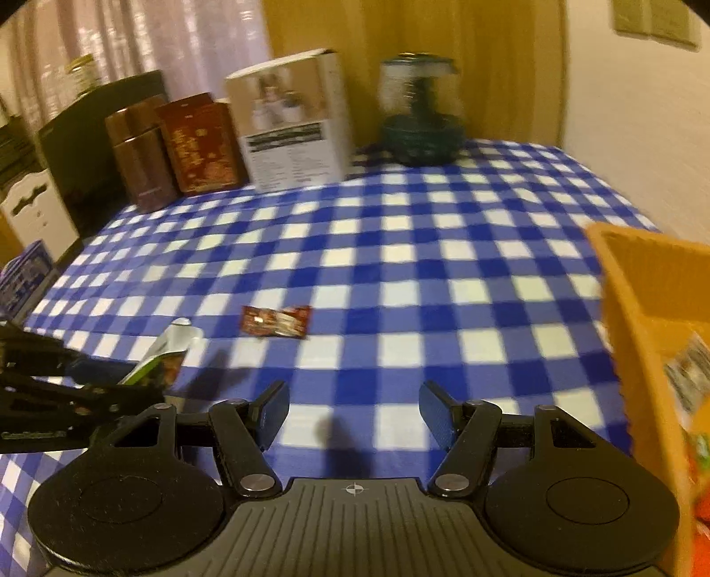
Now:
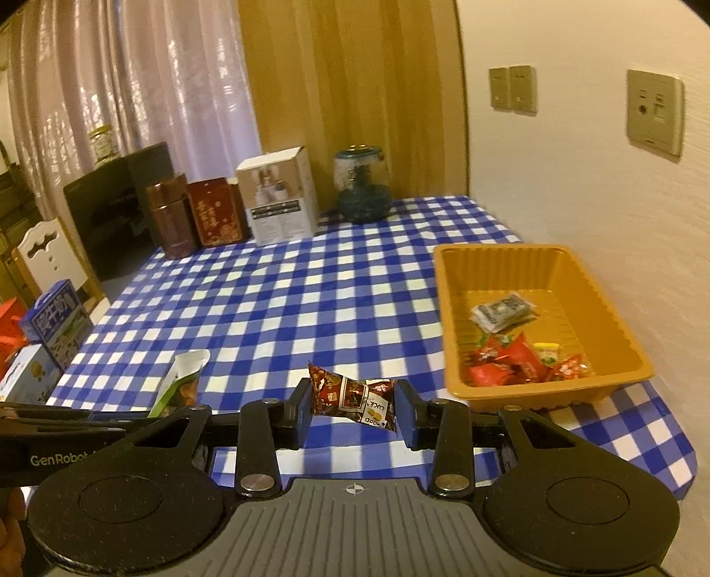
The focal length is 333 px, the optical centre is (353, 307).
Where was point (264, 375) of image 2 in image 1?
hidden
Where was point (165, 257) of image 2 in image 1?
[135, 211]
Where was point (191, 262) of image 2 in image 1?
[162, 218]
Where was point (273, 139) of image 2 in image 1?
[289, 46]
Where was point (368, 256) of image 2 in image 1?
[436, 220]
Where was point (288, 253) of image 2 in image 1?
[300, 205]
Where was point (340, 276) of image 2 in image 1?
[387, 255]
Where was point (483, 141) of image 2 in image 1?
[592, 76]
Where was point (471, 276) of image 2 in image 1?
[633, 291]
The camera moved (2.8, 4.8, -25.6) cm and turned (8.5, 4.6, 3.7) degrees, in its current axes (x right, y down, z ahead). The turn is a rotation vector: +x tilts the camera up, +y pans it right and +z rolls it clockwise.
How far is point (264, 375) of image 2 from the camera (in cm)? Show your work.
In image 1: hidden, so can't triangulate
Depth ≈ 39.1 cm
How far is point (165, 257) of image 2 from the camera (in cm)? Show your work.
In image 1: (135, 211)
Lens distortion: too large to triangulate
Depth ≈ 74.6 cm
